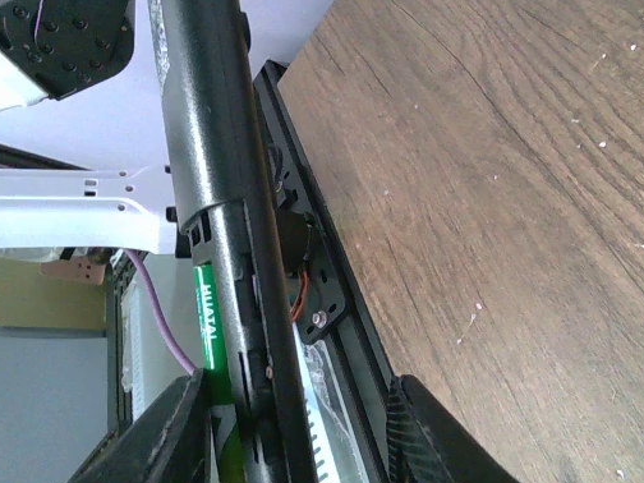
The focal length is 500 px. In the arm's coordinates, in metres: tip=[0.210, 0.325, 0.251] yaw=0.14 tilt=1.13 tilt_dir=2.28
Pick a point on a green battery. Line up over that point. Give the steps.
Green battery: pixel (224, 413)
Where the gripper would land: (318, 404)
Offset right in the image ≈ -0.003 m
Offset up in the image ≈ -0.003 m
Image right, in the arm's axes = (cos(yaw), sin(yaw)) = (cos(0.14), sin(0.14)) = (0.990, 0.140)
Image up, in the arm's axes = (-sin(yaw), cos(yaw)) = (-0.140, 0.990)
Move = offset right × image right + offset up × image up = -0.003 × (0.990, 0.140) + (-0.003) × (-0.140, 0.990) = (-0.003, -0.003) m
New position = tip + move = (0.210, 0.325) + (-0.003, -0.003) = (0.207, 0.322) m
Distance to move = √((-0.003)² + (-0.003)²) = 0.004 m
Already lined up (within 0.02 m)? 0.004 < 0.02, so yes
